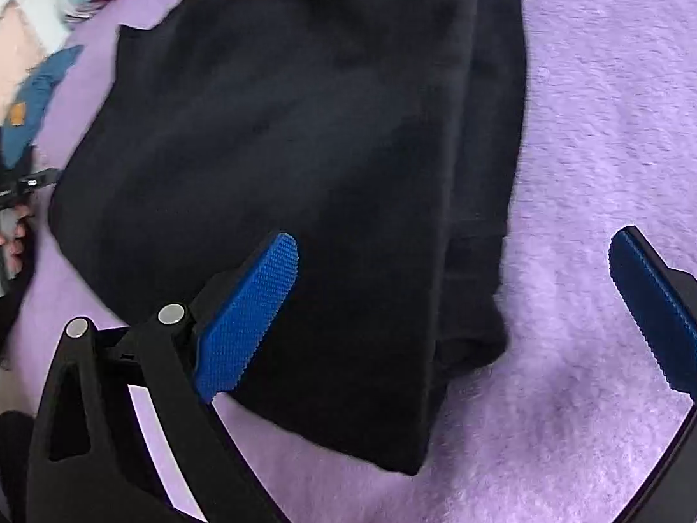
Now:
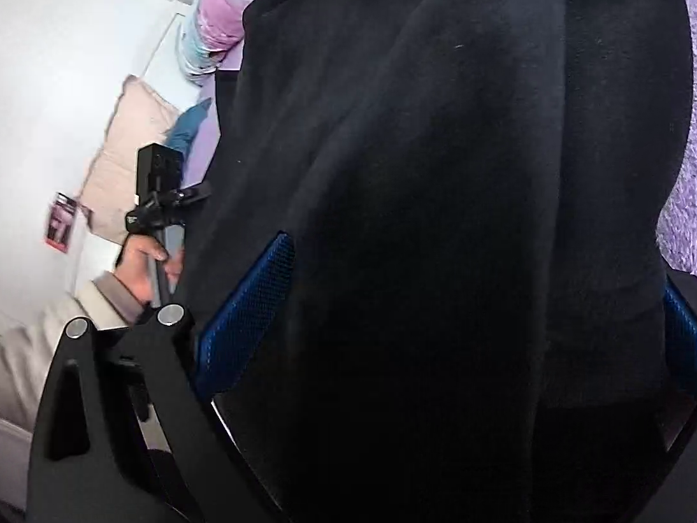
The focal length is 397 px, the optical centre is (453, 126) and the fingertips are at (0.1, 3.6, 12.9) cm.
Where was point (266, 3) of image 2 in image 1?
out of view
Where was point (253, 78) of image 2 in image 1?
[179, 46]
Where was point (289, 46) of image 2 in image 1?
[230, 34]
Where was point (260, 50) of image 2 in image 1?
[194, 25]
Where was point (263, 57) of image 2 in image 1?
[196, 32]
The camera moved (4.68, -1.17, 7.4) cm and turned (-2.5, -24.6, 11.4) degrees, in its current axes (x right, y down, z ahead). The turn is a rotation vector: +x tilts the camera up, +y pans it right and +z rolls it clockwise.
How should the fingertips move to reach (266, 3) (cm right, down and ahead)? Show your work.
Same point in image 1: out of view, so can't triangulate
Estimated depth ≈ 29.0 cm
Right of the camera ≈ -15.4 cm
Down from the camera ≈ -10.2 cm
Offset = (right, down, depth) − fingertips = (-15.4, -10.2, 29.0) − (0.1, 3.6, 12.9) = (-15.5, -13.8, 16.1) cm
If I closed now, would that point be between the fingertips? no
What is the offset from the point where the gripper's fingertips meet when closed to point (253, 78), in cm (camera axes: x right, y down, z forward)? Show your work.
Same point in image 1: (179, 46)
Lens distortion: too large to triangulate
Estimated depth ≈ 30.0 cm
Right of the camera ≈ -16.7 cm
Down from the camera ≈ -4.1 cm
Offset = (right, down, depth) − fingertips = (-16.7, -4.1, 30.0) − (0.1, 3.6, 12.9) = (-16.8, -7.7, 17.1) cm
If I closed now, would that point be between the fingertips? no
